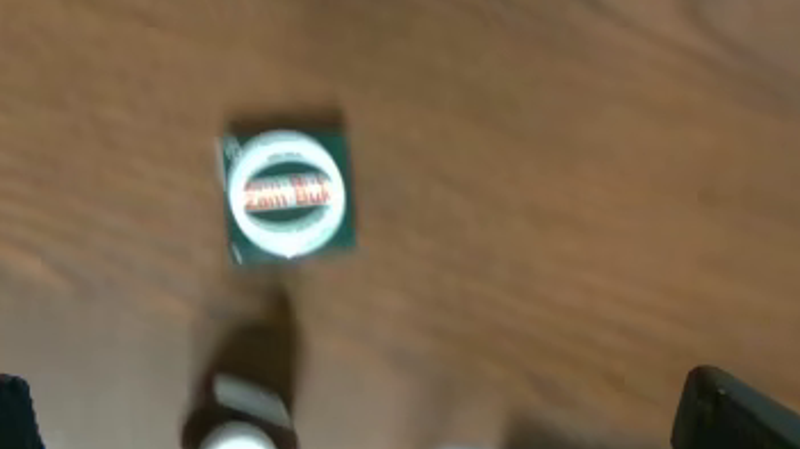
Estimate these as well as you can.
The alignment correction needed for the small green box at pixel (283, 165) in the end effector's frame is 1.1 inches to the left and 3.9 inches down.
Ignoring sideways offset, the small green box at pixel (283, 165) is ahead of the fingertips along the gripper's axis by 10.2 inches.
